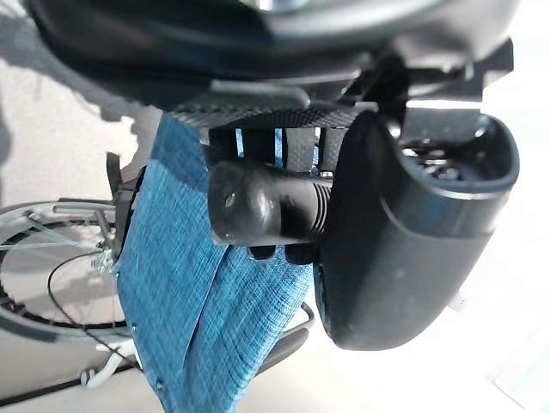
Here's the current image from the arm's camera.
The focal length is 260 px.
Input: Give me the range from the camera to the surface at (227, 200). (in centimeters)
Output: The depth is 8.9 centimeters.
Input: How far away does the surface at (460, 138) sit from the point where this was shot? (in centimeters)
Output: Depth: 5.4 centimeters.
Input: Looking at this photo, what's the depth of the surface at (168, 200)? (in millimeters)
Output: I'd say 327 millimeters.
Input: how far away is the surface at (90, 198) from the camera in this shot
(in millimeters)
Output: It's roughly 703 millimeters from the lens.
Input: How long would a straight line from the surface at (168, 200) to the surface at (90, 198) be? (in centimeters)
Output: That's roughly 53.8 centimeters.
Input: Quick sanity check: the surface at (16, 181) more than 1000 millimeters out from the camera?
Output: no
